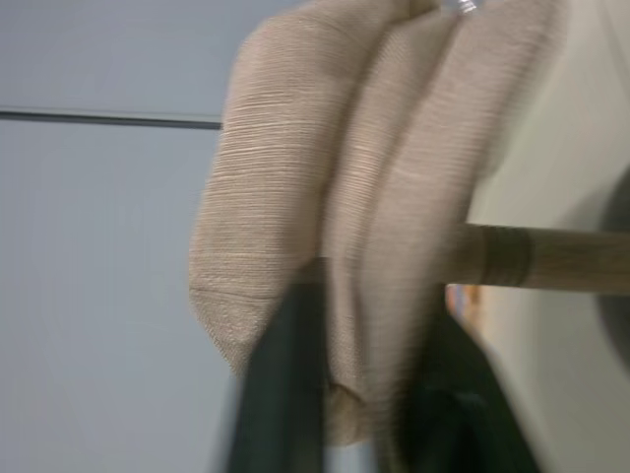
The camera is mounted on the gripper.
camera range gap the spot at [151, 139] over the spot at [290, 80] ... 29.2 in.
camera depth of the spot at [517, 245] ... 4.8 in.
Distance (the spot at [517, 245], the spot at [278, 185]) ... 3.0 in.
depth at the spot at [278, 185] ... 4.2 in.
